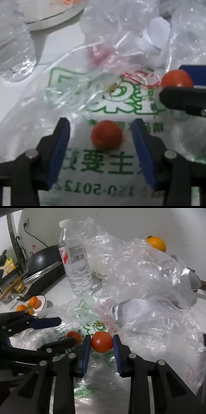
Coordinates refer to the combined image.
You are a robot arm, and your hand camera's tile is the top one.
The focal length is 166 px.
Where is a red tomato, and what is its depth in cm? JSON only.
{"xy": [106, 133], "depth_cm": 13.1}
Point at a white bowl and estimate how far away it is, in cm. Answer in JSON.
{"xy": [52, 15], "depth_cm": 24.5}
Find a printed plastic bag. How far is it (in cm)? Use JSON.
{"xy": [100, 166], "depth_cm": 13.3}
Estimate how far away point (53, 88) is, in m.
0.157
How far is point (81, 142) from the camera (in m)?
0.150
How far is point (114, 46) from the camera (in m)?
0.157
